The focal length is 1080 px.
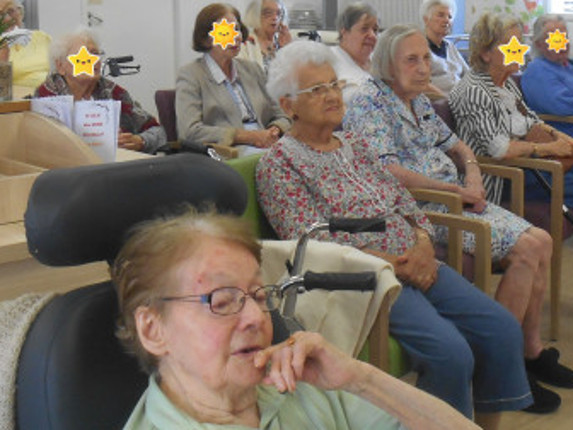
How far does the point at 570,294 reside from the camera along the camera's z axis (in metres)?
4.60

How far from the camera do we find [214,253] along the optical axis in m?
1.51

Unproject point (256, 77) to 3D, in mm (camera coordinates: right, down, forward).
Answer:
(-130, -606, 4791)

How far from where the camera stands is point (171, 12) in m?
9.07

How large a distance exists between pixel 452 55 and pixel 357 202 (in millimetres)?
3129

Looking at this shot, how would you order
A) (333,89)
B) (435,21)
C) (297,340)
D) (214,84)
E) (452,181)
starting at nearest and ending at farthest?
(297,340)
(333,89)
(452,181)
(214,84)
(435,21)

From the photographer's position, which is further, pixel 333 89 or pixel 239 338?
pixel 333 89

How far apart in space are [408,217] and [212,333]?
5.63 feet

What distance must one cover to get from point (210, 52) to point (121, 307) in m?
3.17

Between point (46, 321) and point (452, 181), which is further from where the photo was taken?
point (452, 181)

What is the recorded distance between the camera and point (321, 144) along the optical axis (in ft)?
10.1

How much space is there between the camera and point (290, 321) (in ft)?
6.12

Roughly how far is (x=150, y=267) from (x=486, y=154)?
9.10 ft

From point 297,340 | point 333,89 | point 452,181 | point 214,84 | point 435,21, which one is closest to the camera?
point 297,340

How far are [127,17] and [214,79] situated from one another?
14.4 ft

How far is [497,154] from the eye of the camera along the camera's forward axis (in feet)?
13.4

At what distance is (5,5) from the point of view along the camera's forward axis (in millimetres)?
5253

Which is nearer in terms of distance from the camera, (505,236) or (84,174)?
(84,174)

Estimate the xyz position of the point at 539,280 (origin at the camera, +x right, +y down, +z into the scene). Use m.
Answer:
(0.84, 0.22, 3.54)

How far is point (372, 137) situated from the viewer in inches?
140

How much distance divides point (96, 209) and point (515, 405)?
1.66 m

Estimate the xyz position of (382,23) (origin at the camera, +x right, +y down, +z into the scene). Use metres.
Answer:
(0.85, -1.70, 9.52)

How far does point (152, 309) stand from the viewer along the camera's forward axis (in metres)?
1.53
